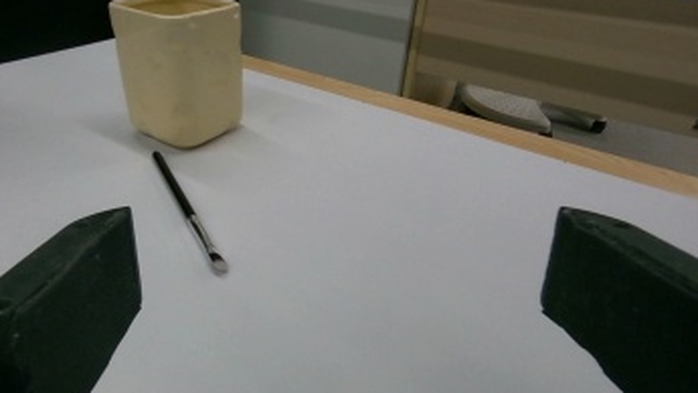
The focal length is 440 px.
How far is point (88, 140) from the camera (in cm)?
37.9
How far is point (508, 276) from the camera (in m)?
0.257
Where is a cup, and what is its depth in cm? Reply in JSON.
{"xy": [177, 29], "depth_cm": 31.1}
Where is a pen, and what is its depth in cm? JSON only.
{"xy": [219, 264], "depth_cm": 25.0}
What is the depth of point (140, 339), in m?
0.211
